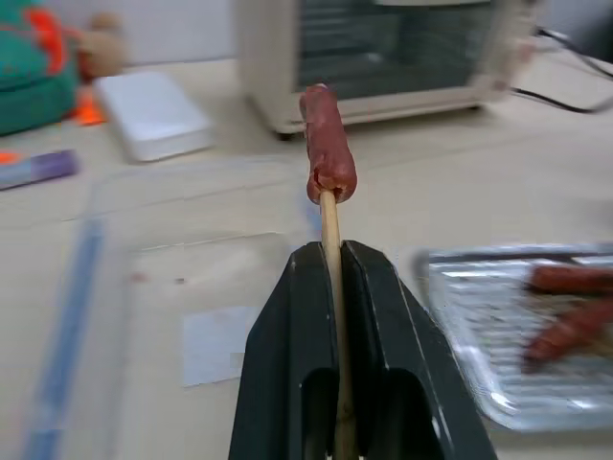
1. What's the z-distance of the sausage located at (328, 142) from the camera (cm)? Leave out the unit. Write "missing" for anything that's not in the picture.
12.2
